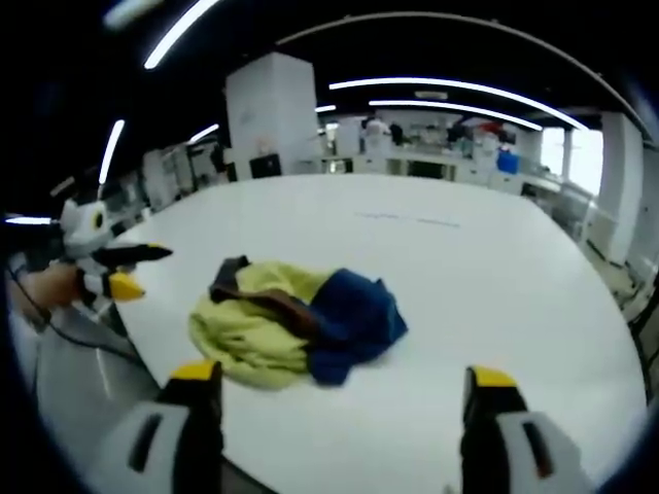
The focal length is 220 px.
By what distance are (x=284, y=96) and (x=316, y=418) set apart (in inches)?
128.43

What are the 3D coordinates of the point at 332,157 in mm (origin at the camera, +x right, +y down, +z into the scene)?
(-92, -1328, 2422)

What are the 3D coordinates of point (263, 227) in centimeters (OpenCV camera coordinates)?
(-20.3, -10.1, 54.3)

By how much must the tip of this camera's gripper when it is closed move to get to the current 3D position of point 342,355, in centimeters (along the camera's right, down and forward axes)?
(-0.8, 3.4, 7.5)

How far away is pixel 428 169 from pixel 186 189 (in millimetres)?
5794

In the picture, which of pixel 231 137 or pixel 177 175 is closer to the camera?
pixel 231 137

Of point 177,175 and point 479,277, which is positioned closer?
point 479,277

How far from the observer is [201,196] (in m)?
1.28

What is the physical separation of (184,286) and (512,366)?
52.7cm

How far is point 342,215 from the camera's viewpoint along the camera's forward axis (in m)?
0.56

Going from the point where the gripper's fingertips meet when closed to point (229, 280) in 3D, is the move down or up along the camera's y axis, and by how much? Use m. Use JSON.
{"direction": "up", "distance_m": 0.036}

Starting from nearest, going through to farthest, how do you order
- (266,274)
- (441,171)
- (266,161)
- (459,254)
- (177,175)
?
(266,274) → (459,254) → (266,161) → (441,171) → (177,175)

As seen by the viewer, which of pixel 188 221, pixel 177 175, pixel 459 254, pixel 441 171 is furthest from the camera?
pixel 177 175

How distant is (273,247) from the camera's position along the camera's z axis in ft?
1.44

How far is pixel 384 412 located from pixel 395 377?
39 millimetres

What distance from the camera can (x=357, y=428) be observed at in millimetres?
146

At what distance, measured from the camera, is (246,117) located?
7.642 feet

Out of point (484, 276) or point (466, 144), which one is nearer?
point (484, 276)

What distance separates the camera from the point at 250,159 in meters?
2.66

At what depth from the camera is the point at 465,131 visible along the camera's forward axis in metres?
4.22

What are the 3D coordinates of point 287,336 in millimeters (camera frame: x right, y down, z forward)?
(-52, 71, 206)

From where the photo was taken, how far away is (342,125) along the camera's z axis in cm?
214.8

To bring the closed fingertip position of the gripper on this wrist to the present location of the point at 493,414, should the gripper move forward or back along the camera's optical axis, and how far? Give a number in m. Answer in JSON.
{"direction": "back", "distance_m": 0.073}

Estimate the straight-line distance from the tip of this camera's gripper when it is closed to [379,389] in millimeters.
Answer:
83

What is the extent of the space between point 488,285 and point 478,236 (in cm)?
19.5

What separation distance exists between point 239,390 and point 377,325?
0.16 metres

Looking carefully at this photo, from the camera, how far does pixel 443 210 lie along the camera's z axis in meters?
0.57
